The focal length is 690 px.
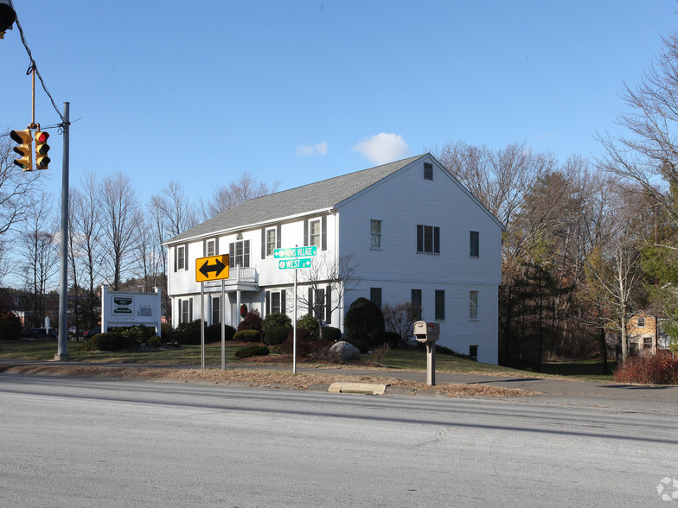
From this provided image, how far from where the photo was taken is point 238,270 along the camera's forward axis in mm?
38989

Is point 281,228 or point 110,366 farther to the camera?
point 281,228

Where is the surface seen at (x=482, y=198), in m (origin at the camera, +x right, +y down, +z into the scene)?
(11.74, -4.58, 56.31)

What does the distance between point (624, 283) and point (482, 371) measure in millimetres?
23306

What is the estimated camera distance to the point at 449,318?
37391mm

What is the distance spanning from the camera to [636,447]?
26.7 feet

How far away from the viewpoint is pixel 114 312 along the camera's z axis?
3100cm

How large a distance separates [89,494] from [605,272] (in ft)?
144

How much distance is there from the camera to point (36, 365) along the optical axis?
21.7 m

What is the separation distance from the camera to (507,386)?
1578 cm

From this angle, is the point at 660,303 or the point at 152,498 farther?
the point at 660,303

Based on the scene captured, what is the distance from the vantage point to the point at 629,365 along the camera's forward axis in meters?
17.3

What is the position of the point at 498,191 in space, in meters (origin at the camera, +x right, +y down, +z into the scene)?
(13.17, -5.18, 56.66)

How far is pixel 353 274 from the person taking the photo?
33.5 metres

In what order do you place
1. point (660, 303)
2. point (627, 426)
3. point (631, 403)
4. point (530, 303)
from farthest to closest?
point (530, 303), point (660, 303), point (631, 403), point (627, 426)

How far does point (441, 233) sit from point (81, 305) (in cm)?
3044

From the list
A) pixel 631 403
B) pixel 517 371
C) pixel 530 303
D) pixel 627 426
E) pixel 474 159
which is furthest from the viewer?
pixel 474 159

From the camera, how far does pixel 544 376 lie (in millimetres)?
21957

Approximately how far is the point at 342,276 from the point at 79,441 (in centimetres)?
2486

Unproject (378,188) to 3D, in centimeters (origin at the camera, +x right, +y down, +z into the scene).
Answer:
(201, -333, 3495)

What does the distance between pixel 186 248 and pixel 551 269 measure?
89.4 feet

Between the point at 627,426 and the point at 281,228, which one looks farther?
the point at 281,228

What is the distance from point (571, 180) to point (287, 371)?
148 feet
